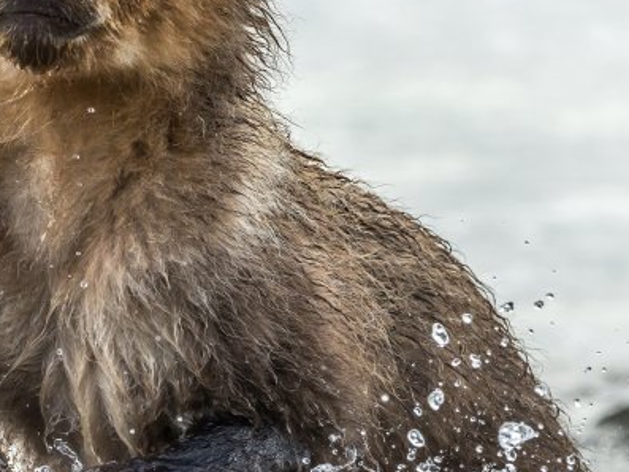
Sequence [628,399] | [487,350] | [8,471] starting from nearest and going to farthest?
[8,471] < [487,350] < [628,399]

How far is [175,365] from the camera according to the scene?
6902 millimetres

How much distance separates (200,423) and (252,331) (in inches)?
12.6

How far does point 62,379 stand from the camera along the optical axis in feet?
23.4

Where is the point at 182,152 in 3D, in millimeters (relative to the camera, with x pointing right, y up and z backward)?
(-404, 256, -7025)

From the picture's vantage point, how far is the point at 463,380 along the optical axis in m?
7.90

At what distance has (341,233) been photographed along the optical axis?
776cm

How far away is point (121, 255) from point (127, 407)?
18.2 inches

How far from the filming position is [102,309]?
6.92m

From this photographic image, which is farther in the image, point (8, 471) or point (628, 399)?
point (628, 399)

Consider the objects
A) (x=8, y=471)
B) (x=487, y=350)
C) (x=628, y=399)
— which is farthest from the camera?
(x=628, y=399)

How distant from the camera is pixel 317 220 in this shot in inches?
299

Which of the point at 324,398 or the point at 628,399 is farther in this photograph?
the point at 628,399

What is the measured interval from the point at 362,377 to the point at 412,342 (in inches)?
22.4

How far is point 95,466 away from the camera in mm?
7005

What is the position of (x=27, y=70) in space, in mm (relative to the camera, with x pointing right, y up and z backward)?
(-857, 495, -6813)

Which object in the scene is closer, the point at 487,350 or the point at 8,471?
the point at 8,471

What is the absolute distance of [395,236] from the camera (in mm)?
8127

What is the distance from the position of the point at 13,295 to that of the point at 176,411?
66cm

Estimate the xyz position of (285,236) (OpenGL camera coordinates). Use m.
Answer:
(-0.09, 0.00, -7.22)

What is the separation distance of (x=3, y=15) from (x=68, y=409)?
4.20 ft

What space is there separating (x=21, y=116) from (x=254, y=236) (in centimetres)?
81

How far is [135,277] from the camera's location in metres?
6.90
